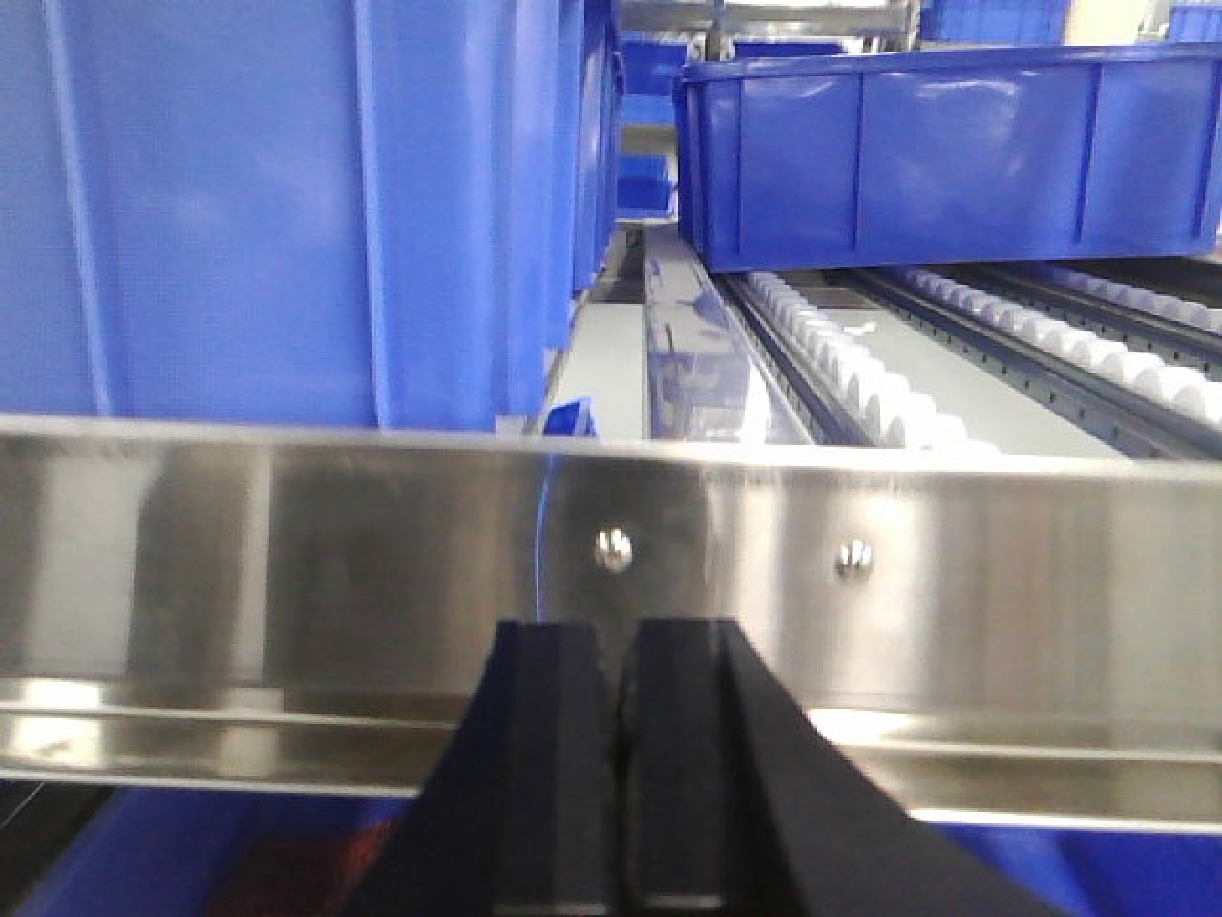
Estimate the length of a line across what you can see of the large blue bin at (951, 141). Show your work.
True size ≈ 17.0 cm
Opposite edges: (948, 53), (956, 261)
Size in the image = √((956 − 948)² + (261 − 53)²) = 208 px
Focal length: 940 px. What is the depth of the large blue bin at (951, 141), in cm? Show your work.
Depth = focal length × true size ÷ size in the image = 940 × 17.0 ÷ 208 = 76.8 cm
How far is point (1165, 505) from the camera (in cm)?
22.4
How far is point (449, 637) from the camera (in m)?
0.235
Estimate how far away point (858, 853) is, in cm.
6.8
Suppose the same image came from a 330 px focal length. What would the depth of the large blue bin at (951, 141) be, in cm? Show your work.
Depth = focal length × true size ÷ size in the image = 330 × 17.0 ÷ 208 = 27.0 cm
